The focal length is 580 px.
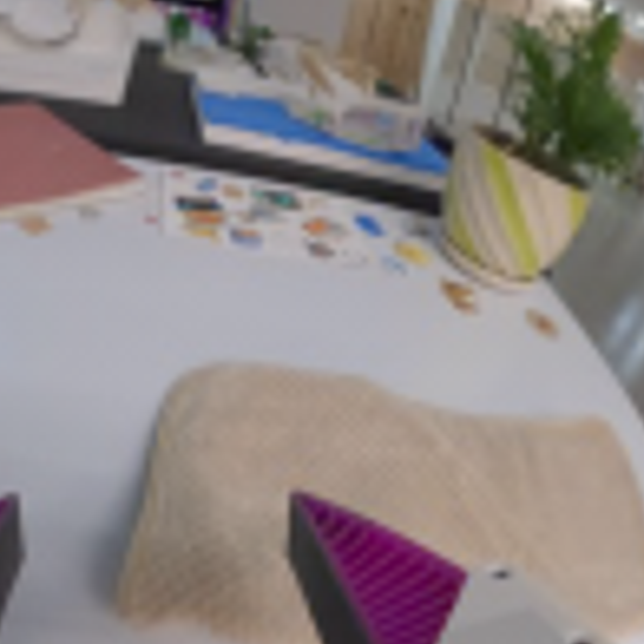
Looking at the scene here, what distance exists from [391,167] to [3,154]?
0.57 meters

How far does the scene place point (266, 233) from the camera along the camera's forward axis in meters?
0.57

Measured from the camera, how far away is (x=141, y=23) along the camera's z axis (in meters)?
1.27

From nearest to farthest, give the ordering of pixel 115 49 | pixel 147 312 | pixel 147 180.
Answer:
pixel 147 312 < pixel 147 180 < pixel 115 49

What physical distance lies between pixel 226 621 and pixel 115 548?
6.9cm

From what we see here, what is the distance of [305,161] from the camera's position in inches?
31.75

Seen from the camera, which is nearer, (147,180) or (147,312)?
(147,312)

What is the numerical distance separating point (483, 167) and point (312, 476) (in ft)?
1.34

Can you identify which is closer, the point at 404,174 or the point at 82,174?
the point at 82,174

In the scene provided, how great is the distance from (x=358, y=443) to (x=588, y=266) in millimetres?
3721

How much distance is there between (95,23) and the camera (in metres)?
0.93

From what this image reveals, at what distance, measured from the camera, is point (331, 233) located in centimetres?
61.8

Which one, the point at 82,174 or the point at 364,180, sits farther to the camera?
the point at 364,180

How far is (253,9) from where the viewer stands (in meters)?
3.19

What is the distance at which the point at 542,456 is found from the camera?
398mm

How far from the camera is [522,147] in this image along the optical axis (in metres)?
0.62

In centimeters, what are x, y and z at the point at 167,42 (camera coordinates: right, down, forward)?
(-33.4, -66.0, 121.0)

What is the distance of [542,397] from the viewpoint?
1.653ft

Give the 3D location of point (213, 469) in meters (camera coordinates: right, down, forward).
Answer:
(-0.053, 0.077, 0.288)

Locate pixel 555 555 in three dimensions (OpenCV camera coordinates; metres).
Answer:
(0.160, 0.146, 0.324)

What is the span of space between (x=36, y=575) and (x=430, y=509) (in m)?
0.21

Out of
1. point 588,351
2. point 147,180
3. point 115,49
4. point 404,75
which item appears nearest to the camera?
point 147,180

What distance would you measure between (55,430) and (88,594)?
0.338 ft
